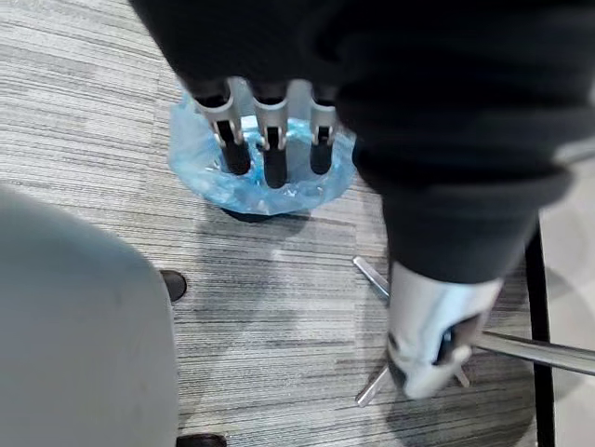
- the spot at column 121, row 145 range from camera: 20.2 inches
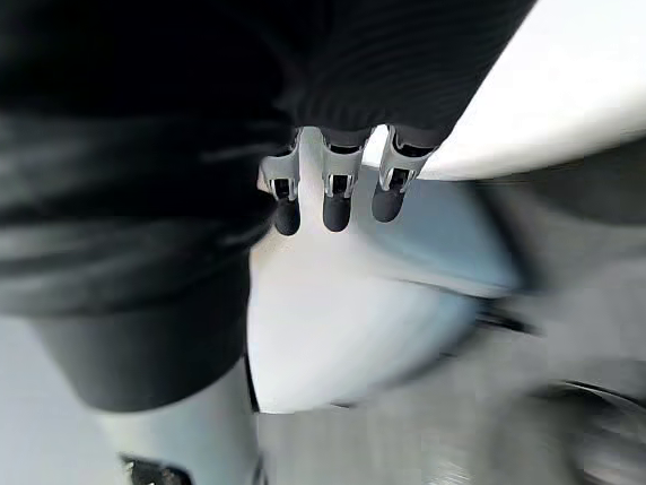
- the spot at column 596, row 8 range from camera: 5.6 inches
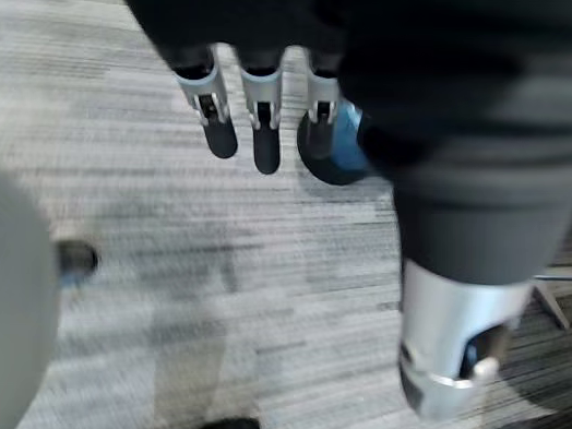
- the spot at column 99, row 131 range from camera: 21.1 inches
